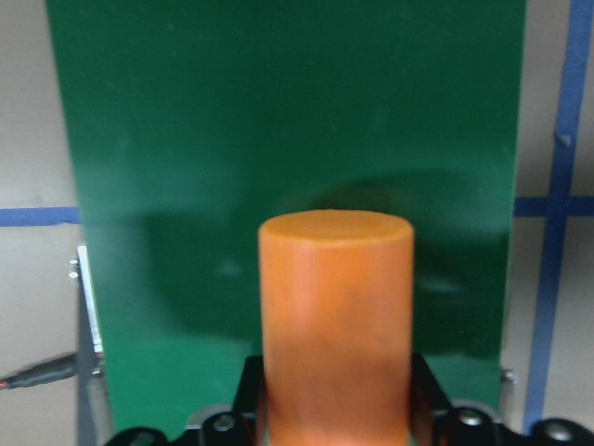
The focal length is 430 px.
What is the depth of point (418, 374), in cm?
13.8
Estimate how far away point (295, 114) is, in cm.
14.1
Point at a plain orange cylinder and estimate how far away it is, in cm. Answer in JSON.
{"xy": [337, 267], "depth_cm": 11.8}
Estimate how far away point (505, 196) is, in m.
0.142
